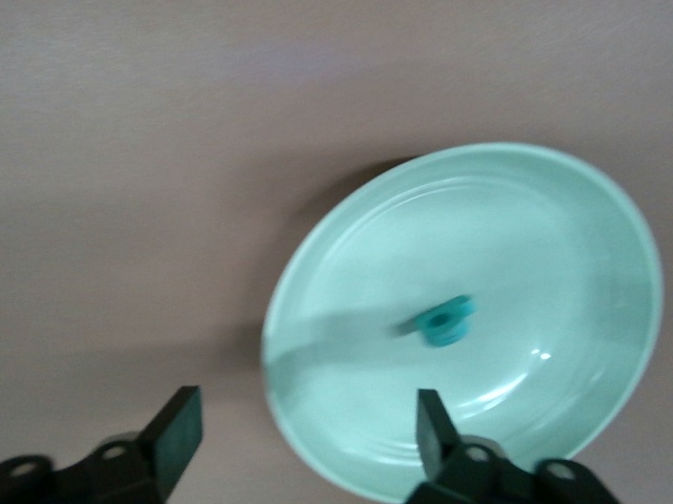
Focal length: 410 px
Measured from the fingertips, the green plate at (515, 226) is 129 millimeters away.
